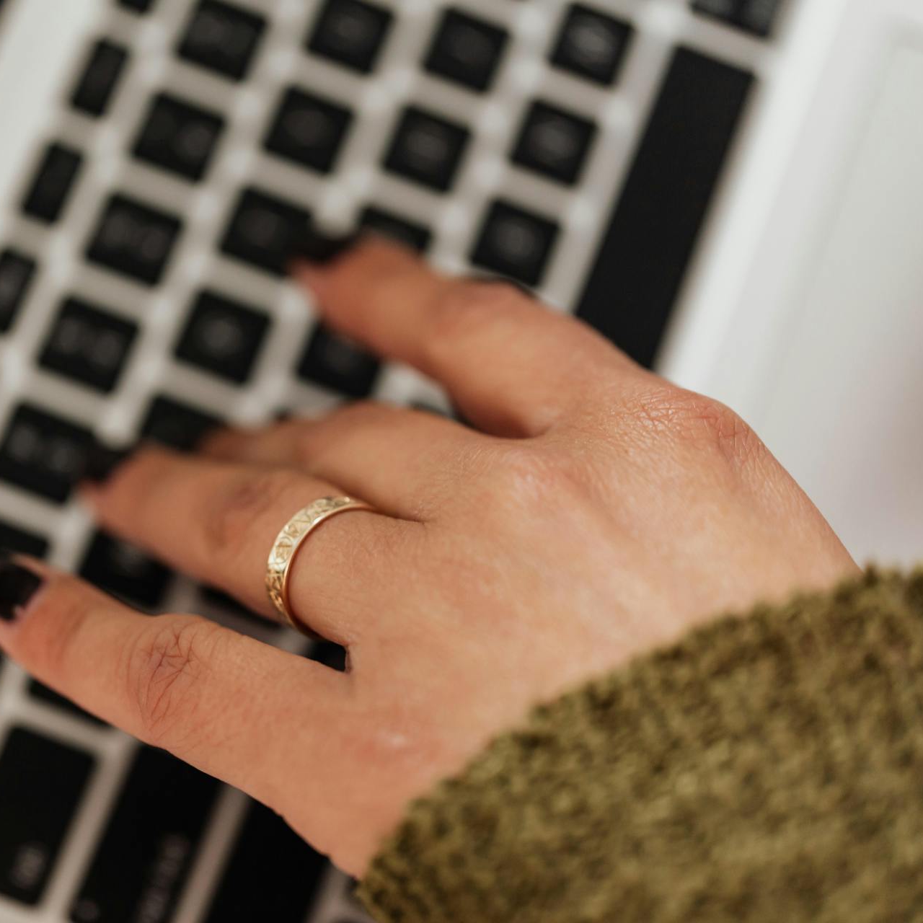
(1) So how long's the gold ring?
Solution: roughly 1.8 cm
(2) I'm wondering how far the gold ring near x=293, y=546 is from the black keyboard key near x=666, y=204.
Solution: roughly 9.0 cm
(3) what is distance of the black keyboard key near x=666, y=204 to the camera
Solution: roughly 24.7 cm
